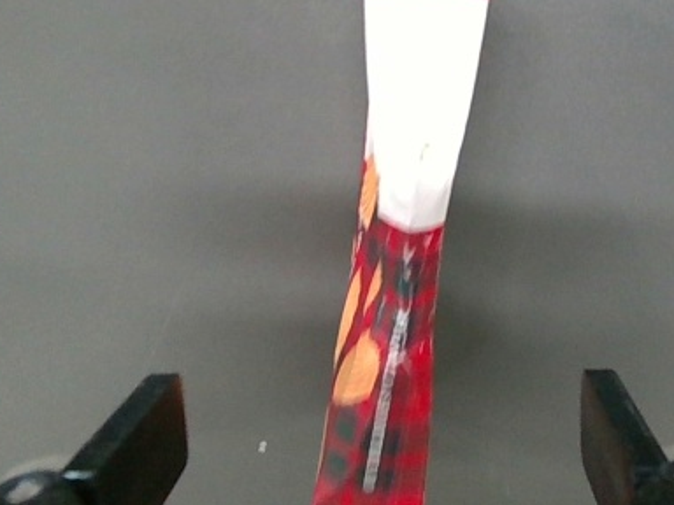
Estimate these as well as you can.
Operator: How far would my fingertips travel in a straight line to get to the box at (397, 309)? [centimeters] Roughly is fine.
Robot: 7 cm
